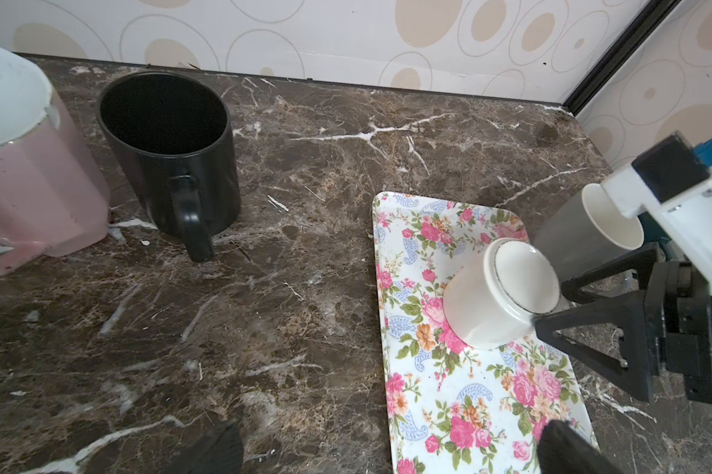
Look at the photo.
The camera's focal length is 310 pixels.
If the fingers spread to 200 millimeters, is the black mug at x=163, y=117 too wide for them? nope
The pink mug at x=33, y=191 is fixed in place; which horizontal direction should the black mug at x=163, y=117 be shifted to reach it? left
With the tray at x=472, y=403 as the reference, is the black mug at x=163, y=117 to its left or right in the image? left
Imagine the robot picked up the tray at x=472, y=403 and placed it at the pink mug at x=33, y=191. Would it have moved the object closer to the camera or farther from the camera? closer
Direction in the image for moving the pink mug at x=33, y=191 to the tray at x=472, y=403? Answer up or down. down
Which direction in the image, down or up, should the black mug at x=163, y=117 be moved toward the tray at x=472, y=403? down
